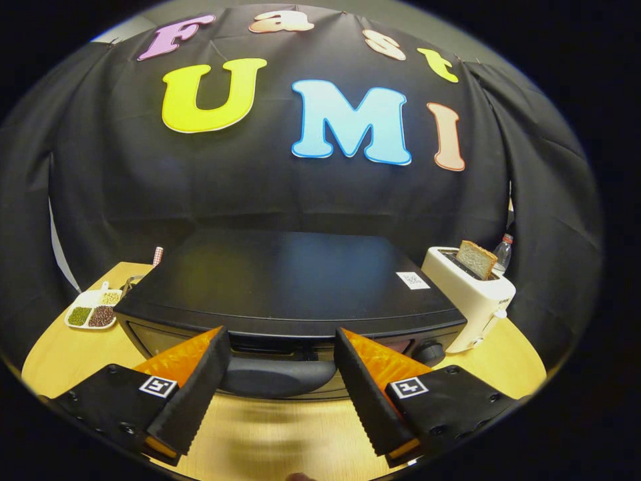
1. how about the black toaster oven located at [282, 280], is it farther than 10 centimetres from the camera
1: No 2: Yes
2
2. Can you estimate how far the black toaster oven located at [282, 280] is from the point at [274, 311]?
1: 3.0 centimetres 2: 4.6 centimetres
2
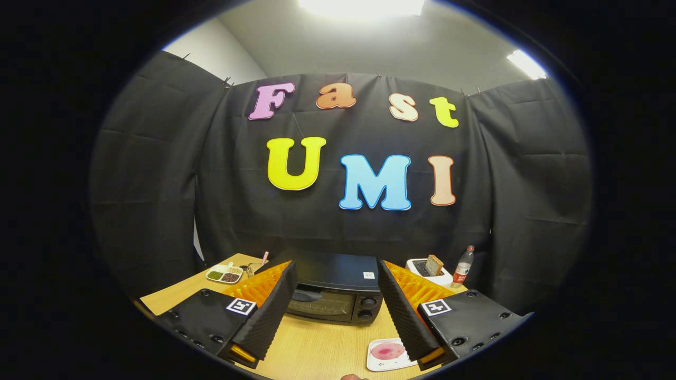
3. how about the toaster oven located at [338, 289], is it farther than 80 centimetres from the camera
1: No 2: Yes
1
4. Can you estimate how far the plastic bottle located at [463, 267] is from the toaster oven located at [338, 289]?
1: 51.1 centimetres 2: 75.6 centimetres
1
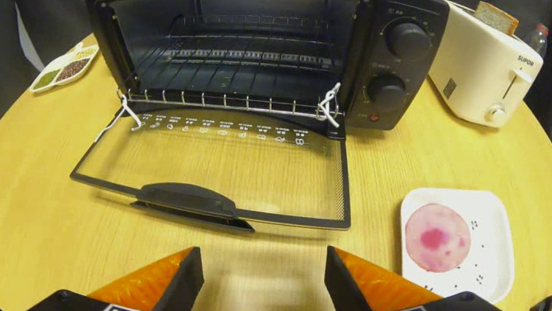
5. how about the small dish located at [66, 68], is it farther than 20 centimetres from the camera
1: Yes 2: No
1
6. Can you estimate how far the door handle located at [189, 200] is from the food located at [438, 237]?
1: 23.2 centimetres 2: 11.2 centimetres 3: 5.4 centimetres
1
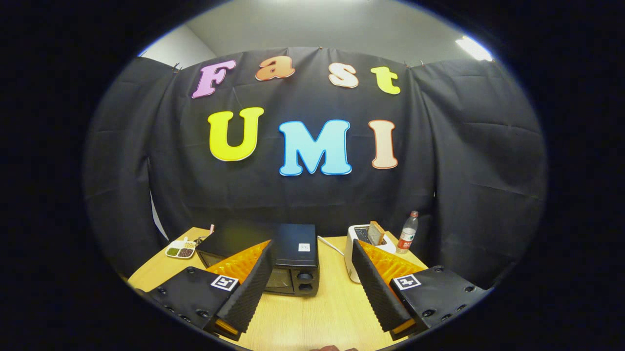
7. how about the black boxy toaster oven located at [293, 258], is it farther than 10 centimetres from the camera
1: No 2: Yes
2
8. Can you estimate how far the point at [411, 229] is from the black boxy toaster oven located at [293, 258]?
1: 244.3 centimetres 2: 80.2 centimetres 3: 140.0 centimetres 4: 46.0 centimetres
4
